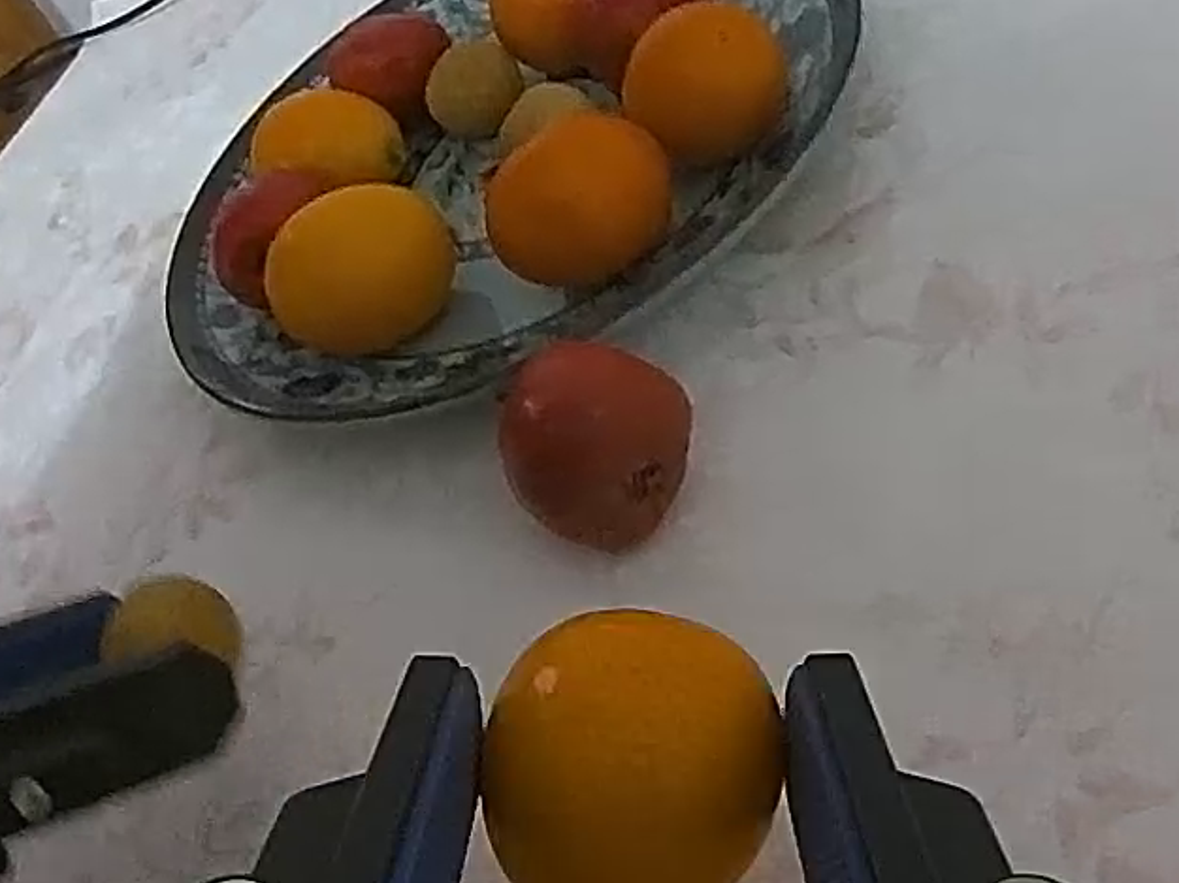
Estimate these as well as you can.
> Suppose a depth-based mist overlay is applied to the picture. Which of the red apple at (590, 422) or the orange at (631, 761) would be hidden less by the mist?
the orange
> Suppose you tipped the photo onto its side so its top edge faced right. Which of the red apple at (590, 422) or the orange at (631, 761) would sit nearer the left edge?
the orange
> If the camera faces along -z, as in OpenGL, which would have the smaller z coordinate, the red apple at (590, 422) or the orange at (631, 761)?
the red apple
